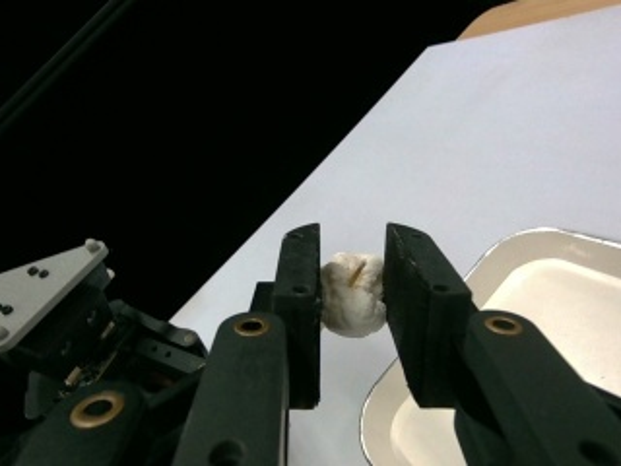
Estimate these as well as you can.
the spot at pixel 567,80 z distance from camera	32 centimeters
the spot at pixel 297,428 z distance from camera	27 centimeters
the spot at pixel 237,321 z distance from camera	7 centimeters
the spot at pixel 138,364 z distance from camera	22 centimeters
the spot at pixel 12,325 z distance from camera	18 centimeters
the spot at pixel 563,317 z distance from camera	20 centimeters
